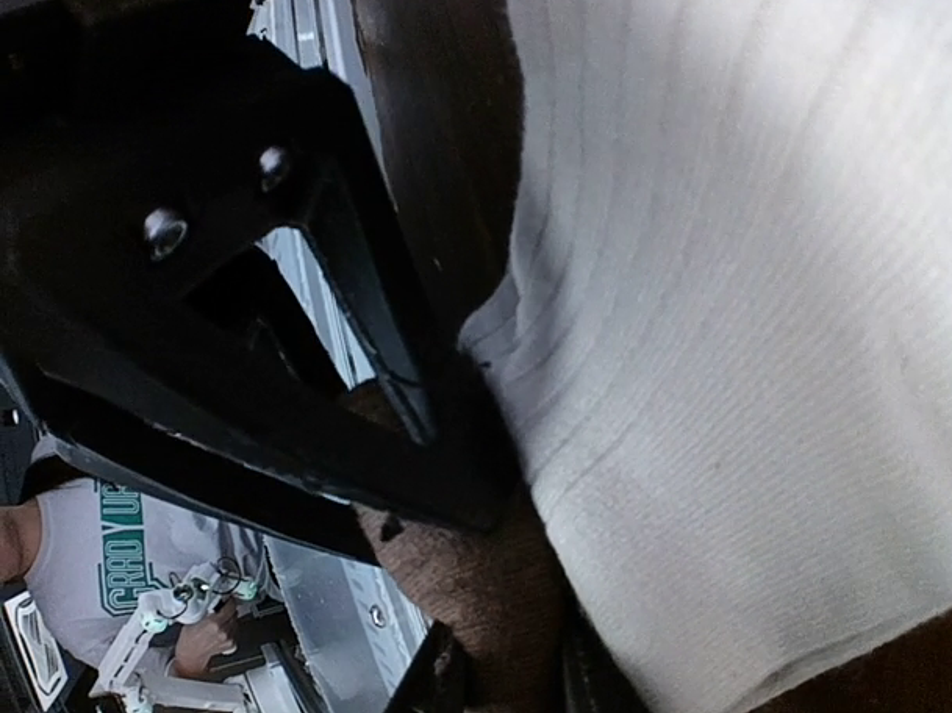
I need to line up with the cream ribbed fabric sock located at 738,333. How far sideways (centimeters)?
That's 2.5 cm to the right.
